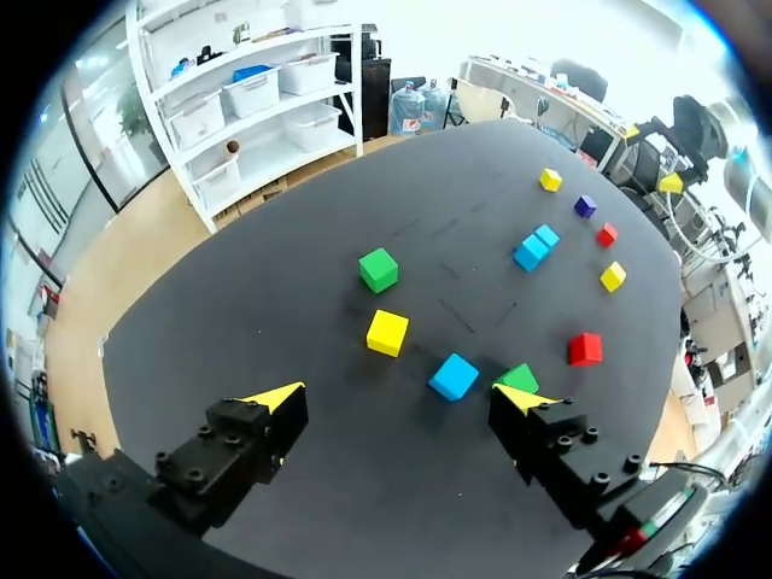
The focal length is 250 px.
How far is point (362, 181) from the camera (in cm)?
36.2
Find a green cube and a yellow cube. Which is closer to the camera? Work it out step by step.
Green cube: pixel (379, 270), depth ≈ 25.2 cm
Yellow cube: pixel (387, 331), depth ≈ 22.1 cm
Compare the depths: 22.1 < 25.2
Answer: yellow cube
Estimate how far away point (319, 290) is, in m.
0.269
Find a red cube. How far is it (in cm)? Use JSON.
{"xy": [585, 349], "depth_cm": 21.8}
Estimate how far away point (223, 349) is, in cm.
22.6
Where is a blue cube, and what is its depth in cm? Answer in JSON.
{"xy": [456, 374], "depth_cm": 20.6}
